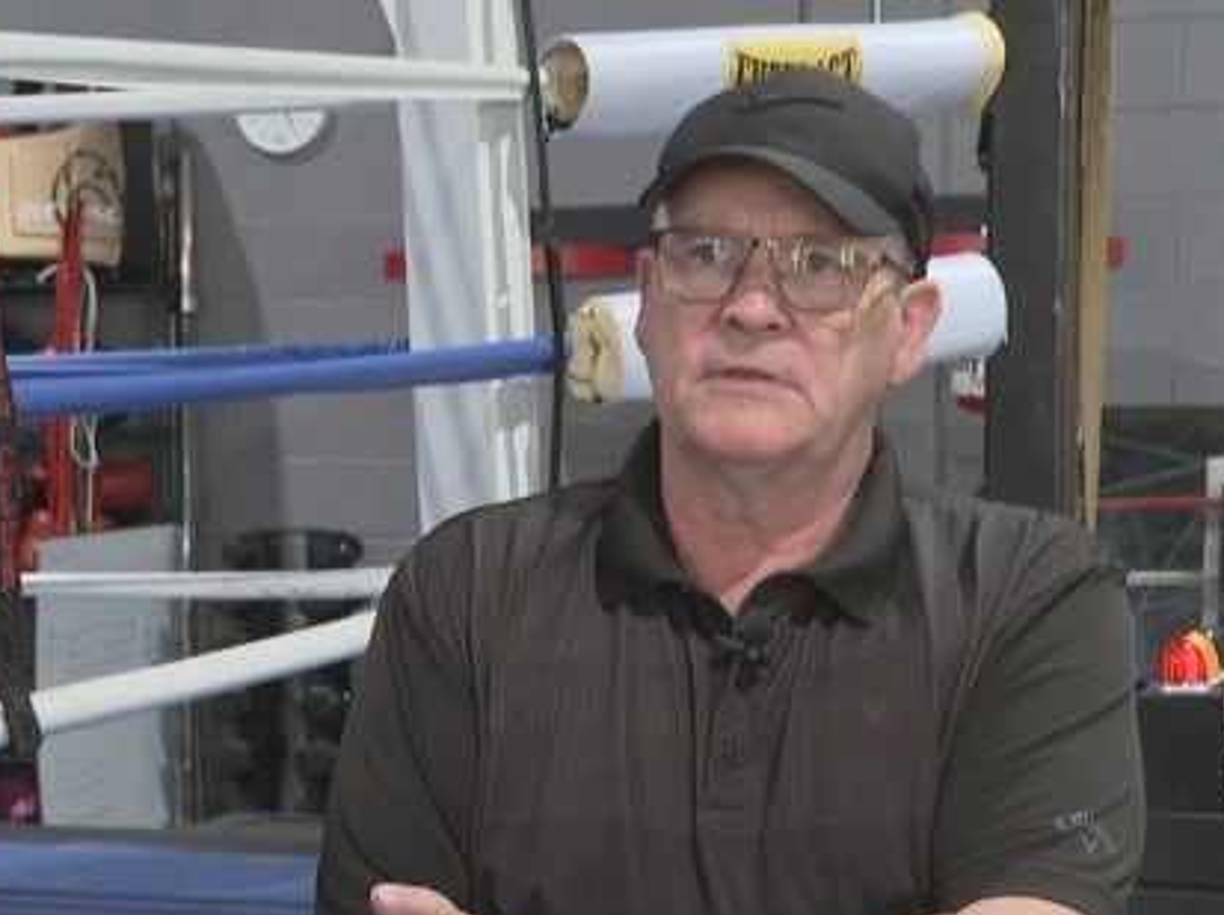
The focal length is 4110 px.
distance from camera to the shirt sleeve at pixel (404, 756) - 2.9 m
